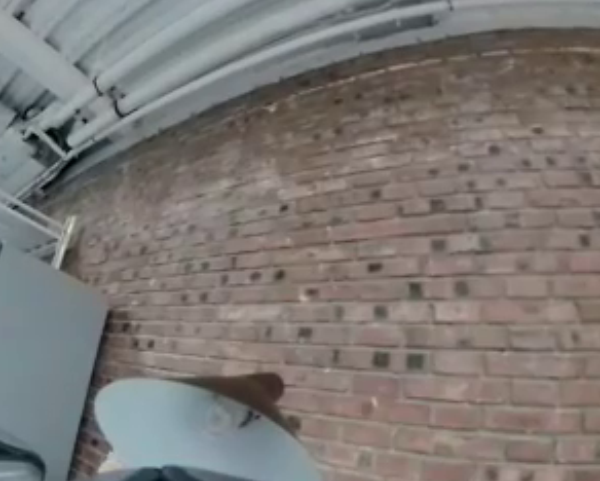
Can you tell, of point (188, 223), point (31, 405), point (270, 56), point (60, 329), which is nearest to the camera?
point (31, 405)

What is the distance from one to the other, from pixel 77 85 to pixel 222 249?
1.503 m

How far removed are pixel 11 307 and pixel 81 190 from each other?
135.7cm

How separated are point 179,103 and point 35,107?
1.251m

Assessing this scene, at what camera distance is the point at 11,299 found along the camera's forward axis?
2.072 feet

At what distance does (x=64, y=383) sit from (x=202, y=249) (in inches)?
27.62

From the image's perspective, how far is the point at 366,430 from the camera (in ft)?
2.216

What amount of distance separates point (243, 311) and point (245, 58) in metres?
1.073

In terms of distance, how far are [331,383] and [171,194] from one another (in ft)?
3.367

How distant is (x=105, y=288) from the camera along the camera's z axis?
3.830 feet

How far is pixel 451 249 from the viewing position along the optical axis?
84.7 cm

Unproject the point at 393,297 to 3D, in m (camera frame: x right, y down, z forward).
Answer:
(0.239, 0.135, 0.827)

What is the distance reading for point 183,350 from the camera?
0.905m

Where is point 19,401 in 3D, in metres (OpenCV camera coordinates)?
(-0.812, 0.477, 0.583)

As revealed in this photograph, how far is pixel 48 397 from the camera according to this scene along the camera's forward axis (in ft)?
2.249

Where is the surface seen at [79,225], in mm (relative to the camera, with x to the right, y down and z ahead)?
(-1255, -146, 1520)

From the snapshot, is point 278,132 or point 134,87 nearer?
point 278,132

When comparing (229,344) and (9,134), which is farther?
(9,134)

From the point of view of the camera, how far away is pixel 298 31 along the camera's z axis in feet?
4.137

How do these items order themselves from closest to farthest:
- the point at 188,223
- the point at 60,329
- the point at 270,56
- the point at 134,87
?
the point at 60,329 < the point at 188,223 < the point at 270,56 < the point at 134,87

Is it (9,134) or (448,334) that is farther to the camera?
(9,134)

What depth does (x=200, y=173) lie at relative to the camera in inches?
51.73

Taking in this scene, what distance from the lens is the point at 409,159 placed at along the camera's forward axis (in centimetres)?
102.0
